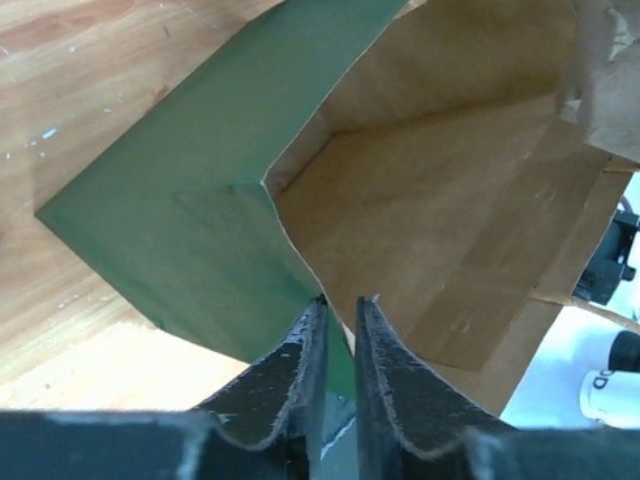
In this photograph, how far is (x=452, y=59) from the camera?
0.324 meters

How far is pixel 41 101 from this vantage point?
342 mm

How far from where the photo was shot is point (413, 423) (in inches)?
2.84

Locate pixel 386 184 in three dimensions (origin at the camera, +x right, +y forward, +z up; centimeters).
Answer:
(3.9, 32.9, 3.2)

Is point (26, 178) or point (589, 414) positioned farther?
point (589, 414)

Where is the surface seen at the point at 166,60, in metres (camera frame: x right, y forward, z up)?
(-0.104, 0.387, 0.121)

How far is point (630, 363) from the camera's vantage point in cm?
72.0

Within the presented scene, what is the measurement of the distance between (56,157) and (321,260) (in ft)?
0.573

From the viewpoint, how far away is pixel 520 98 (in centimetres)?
29.6

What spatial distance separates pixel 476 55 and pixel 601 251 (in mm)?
252

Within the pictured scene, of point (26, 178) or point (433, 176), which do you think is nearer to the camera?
point (433, 176)

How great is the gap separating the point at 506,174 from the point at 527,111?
47 mm

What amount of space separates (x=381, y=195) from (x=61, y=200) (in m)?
0.182

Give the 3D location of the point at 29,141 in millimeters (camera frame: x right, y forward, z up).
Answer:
(-171, 339, 58)

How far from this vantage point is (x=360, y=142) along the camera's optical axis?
0.403 metres

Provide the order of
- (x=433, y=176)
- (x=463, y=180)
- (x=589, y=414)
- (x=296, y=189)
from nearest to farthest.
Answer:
(x=463, y=180) < (x=433, y=176) < (x=296, y=189) < (x=589, y=414)

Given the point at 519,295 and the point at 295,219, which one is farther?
the point at 295,219

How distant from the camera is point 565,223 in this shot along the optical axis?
0.215m

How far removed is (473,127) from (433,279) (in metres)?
0.111

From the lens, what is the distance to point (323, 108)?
0.443 meters

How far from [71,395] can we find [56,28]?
22.5cm

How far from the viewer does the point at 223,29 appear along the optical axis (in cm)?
41.1

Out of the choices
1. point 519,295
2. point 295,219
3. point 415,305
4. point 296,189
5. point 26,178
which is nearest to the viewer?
point 519,295
